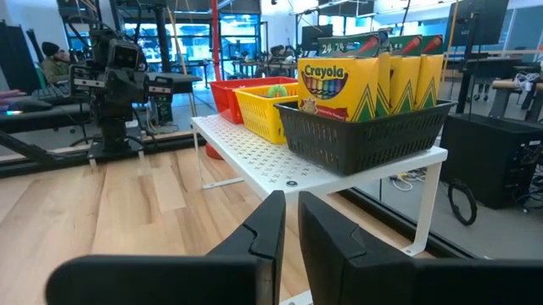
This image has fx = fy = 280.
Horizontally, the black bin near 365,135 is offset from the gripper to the right.
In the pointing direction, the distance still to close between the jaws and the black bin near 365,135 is 0.117 m.
